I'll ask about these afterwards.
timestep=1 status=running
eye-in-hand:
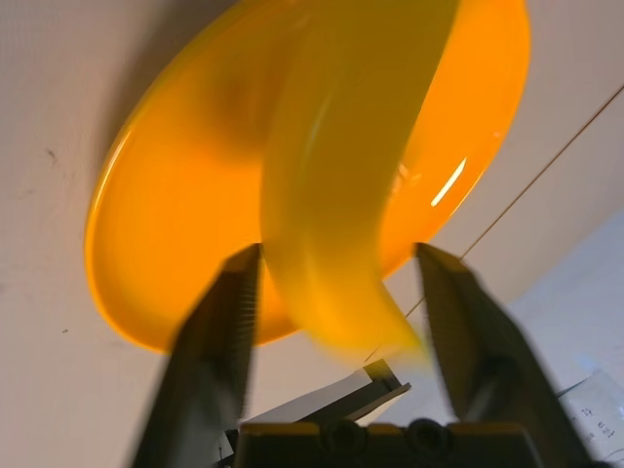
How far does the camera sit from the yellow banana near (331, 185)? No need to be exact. Maybe 96 millimeters.
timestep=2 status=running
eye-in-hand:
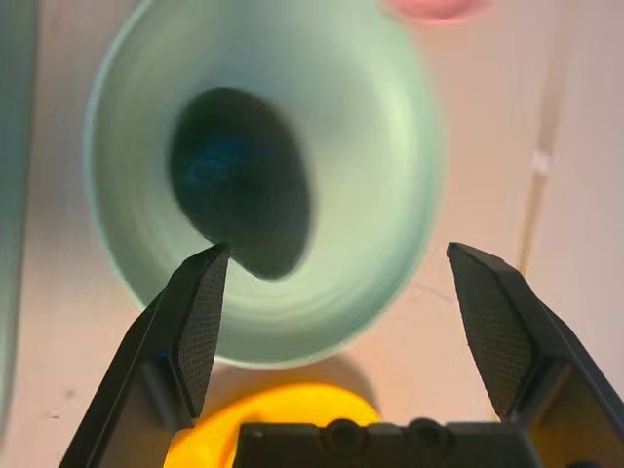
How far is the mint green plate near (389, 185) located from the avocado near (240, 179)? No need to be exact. About 93 millimeters.
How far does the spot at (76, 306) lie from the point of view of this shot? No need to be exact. Roughly 159 millimeters from the viewpoint.
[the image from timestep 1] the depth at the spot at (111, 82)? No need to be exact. Depth: 100 millimeters.
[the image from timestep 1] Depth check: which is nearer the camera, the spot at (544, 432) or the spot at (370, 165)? Looks like the spot at (544, 432).
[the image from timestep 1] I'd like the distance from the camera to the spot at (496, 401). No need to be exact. Maybe 80 millimeters.
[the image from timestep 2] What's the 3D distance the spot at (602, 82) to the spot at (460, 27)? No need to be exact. Around 215 millimeters.
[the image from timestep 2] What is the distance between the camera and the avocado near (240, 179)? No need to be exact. About 186 millimeters from the camera.
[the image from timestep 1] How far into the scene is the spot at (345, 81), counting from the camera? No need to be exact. I'd say 86 millimeters.
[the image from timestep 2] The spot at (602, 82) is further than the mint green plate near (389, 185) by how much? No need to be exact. Looks like 131 millimeters.
